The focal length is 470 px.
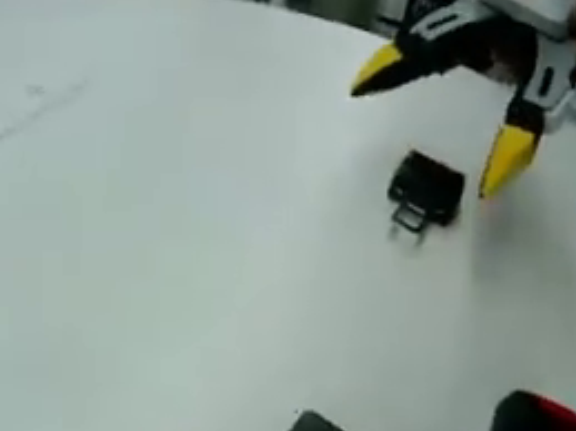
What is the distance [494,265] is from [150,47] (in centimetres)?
45.2

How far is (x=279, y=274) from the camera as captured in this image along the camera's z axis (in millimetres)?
265

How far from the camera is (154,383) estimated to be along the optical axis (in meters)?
0.193

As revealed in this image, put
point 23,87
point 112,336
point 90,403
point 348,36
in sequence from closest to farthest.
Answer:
point 90,403 < point 112,336 < point 23,87 < point 348,36

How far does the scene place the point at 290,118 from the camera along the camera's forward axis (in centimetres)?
43.0

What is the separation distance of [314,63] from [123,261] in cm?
42.0

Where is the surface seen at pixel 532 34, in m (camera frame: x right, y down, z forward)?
(0.179, -0.133, 0.290)

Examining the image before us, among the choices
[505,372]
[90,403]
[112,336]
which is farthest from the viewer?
[505,372]

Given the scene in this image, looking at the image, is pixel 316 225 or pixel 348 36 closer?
pixel 316 225

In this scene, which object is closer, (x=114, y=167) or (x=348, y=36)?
(x=114, y=167)

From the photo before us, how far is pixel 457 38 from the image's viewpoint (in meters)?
0.317

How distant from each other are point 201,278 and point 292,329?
5.7 centimetres

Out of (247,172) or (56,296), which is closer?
(56,296)

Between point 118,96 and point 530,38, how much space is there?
1.164 ft

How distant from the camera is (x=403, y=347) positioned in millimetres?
241

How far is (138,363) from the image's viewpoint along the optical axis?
199mm

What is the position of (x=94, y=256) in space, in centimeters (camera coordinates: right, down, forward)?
(-10.7, 2.2, 24.7)

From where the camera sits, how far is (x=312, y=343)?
0.758ft

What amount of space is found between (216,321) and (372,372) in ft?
0.270

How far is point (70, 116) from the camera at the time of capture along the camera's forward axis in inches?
14.59

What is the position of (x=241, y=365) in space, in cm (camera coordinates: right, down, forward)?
(-2.1, 7.0, 21.2)

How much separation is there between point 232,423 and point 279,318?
0.066 meters

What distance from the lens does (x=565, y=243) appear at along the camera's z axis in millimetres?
369
